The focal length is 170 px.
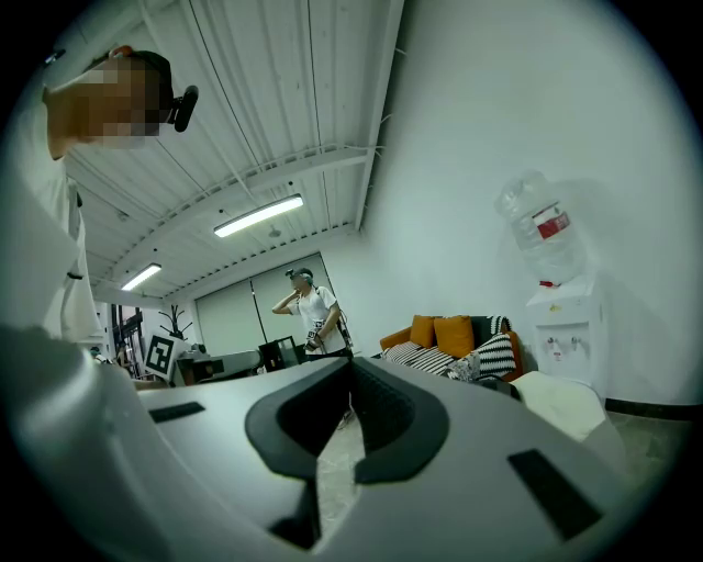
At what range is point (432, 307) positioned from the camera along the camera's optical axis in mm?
1951

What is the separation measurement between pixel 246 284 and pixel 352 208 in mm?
2993

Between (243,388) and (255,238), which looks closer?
(243,388)

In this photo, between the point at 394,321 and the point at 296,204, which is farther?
the point at 394,321

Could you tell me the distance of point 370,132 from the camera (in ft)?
4.73

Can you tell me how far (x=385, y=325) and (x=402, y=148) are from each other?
9.633 ft

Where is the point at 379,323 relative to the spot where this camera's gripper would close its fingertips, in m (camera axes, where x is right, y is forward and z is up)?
(0.560, 3.141, -0.874)

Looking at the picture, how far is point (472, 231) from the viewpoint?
3.439 feet

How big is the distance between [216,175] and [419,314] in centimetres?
320.7

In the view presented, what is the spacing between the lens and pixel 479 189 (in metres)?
0.86

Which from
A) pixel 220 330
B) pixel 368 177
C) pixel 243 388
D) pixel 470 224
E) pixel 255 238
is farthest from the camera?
pixel 220 330

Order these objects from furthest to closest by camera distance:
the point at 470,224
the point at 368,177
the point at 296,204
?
1. the point at 368,177
2. the point at 296,204
3. the point at 470,224

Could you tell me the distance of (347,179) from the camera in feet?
7.77

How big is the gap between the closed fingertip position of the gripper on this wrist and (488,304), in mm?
1474

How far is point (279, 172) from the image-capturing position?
1660 mm

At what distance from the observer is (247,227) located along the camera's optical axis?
8.205 feet

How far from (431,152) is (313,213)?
7.479ft

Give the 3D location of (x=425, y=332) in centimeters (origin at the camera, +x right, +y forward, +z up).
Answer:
(88.0, 183.3, -65.5)

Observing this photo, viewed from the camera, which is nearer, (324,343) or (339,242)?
(324,343)

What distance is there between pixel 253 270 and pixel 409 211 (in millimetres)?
3432

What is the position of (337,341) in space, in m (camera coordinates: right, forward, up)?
(-0.137, 1.520, -0.619)

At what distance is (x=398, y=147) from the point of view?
1470 millimetres

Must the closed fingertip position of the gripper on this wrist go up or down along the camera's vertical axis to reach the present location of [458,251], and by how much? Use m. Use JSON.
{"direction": "up", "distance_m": 0.272}

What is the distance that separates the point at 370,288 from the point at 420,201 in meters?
2.16

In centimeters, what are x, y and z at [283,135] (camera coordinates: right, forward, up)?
(-71.0, 133.8, 148.2)

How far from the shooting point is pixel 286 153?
155.7 cm

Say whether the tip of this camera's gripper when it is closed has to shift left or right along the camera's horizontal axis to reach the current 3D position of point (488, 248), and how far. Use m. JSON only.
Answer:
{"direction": "right", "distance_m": 0.964}
